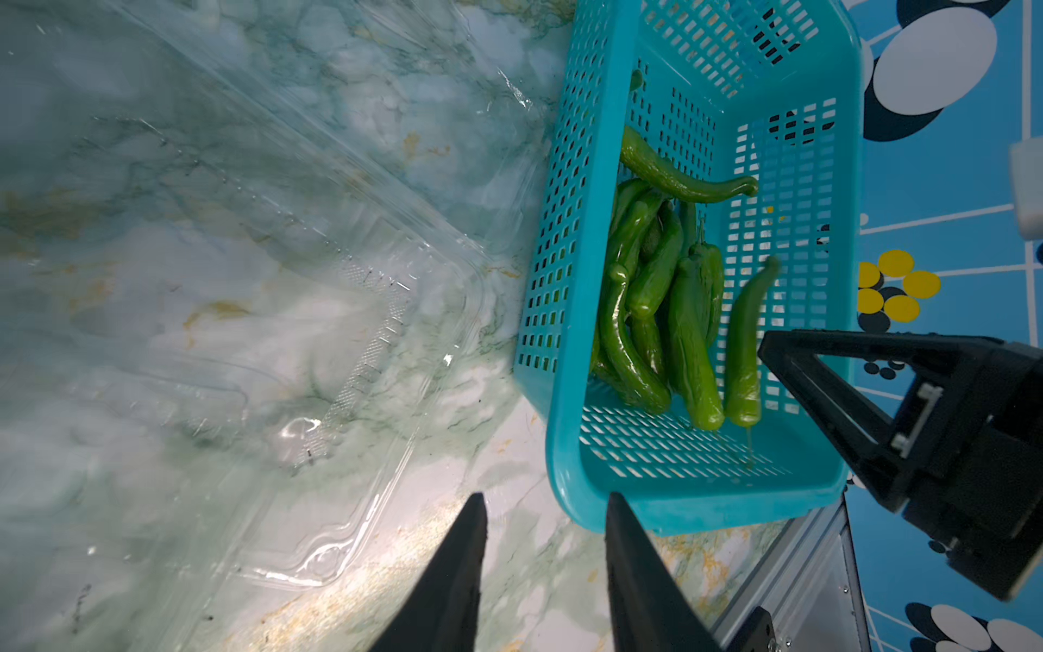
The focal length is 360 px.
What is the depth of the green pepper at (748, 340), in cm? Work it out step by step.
True size: about 9.2 cm
Opposite edges: (737, 425), (757, 273)
Apparent size = sqrt((757 - 737)^2 + (425 - 273)^2) = 153 px
Depth = focal length * true size / apparent size = 360 * 9.2 / 153 = 21.6 cm
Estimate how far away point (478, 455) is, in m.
0.216
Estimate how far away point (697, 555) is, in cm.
32.4
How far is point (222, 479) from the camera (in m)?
0.154
